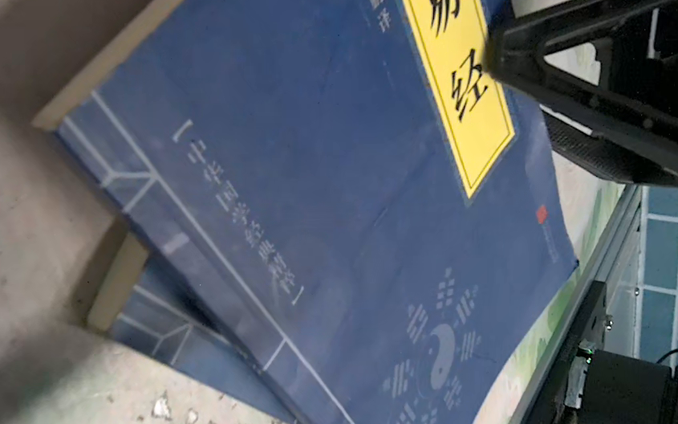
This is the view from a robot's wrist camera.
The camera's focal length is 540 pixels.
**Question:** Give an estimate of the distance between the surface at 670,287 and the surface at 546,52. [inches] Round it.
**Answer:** I get 24 inches.

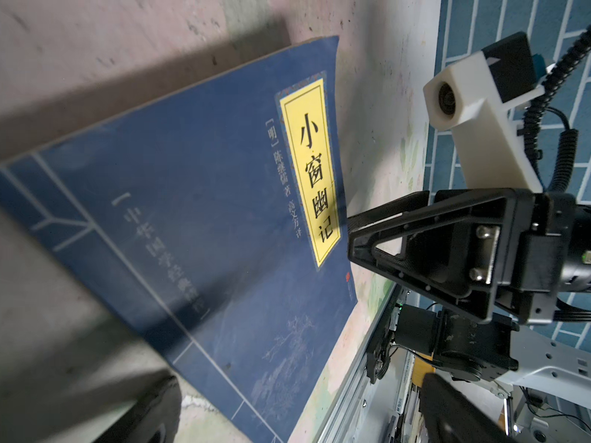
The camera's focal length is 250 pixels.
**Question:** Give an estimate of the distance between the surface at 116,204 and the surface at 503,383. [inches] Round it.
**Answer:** I get 16 inches.

